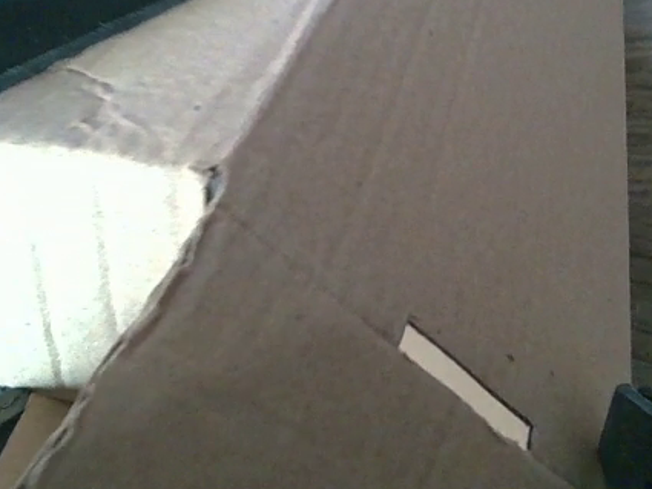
* **lens-to-surface at (82, 31) distance:** 97 mm
* **sensor-to-surface at (43, 95) distance:** 86 mm
* **the surface at (260, 45) range from camera:** 83 mm
* **farther one between the surface at (487, 193) and the surface at (23, 295):** the surface at (487, 193)
* **the surface at (427, 405) depth from viewpoint:** 81 mm
